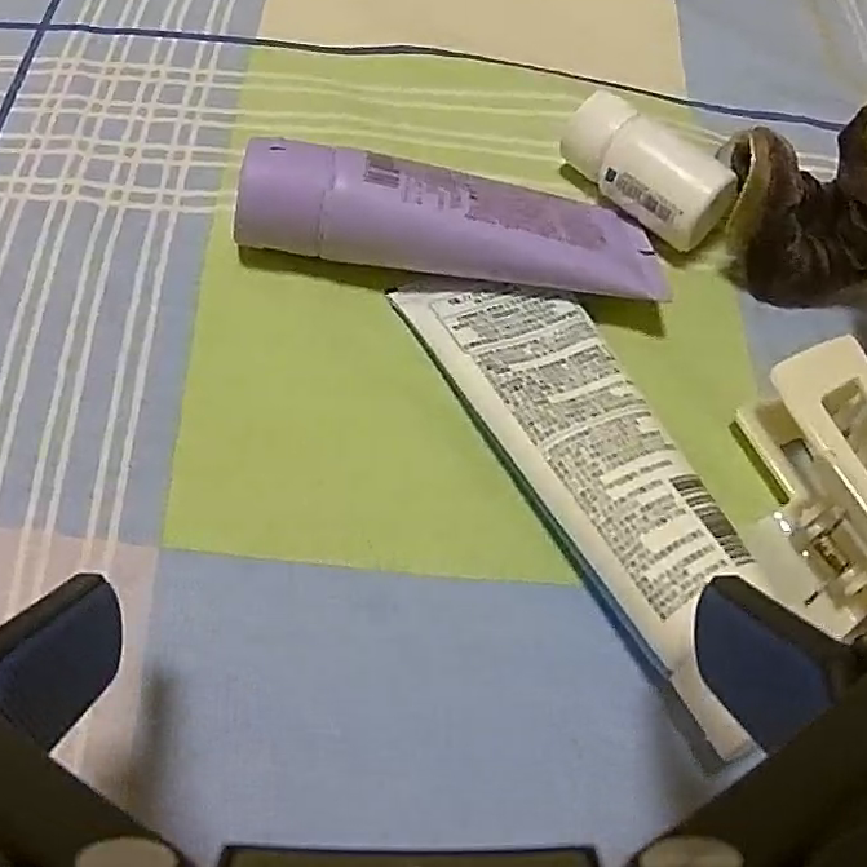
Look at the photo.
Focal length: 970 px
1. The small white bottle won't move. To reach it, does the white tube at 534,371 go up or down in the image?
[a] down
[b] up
[b]
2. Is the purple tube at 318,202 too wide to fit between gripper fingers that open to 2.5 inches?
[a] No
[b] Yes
[a]
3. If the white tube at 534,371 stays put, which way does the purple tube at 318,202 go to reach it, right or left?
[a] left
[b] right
[b]
